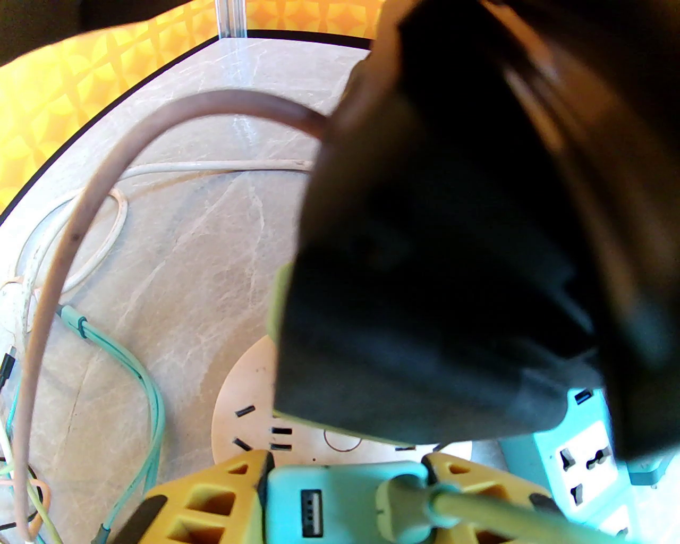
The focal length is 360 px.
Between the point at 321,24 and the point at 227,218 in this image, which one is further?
the point at 321,24

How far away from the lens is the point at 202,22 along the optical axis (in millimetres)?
411

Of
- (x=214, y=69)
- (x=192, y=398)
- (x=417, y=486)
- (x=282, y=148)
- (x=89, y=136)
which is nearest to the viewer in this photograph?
(x=417, y=486)

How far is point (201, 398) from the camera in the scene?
15.4 cm

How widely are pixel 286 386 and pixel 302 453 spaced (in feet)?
0.28

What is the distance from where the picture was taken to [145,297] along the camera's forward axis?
0.18 metres

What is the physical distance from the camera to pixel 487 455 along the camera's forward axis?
0.14 m

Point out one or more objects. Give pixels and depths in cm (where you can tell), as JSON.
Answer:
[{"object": "blue strip", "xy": [584, 461], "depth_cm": 11.1}, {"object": "pale green cord", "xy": [510, 516]}]

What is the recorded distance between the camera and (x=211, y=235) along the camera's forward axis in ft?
0.68

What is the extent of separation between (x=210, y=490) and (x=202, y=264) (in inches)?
5.85

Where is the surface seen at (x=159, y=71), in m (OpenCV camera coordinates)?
(-0.251, -0.296, 0.377)

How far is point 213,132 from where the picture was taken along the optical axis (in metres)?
0.27

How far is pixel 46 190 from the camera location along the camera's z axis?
0.23m

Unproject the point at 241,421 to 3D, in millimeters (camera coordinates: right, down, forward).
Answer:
(-36, 51, 122)

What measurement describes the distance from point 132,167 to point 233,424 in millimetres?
231

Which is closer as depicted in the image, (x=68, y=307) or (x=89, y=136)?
(x=68, y=307)

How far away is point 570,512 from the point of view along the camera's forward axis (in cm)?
9.9

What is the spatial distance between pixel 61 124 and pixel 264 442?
41.1 centimetres
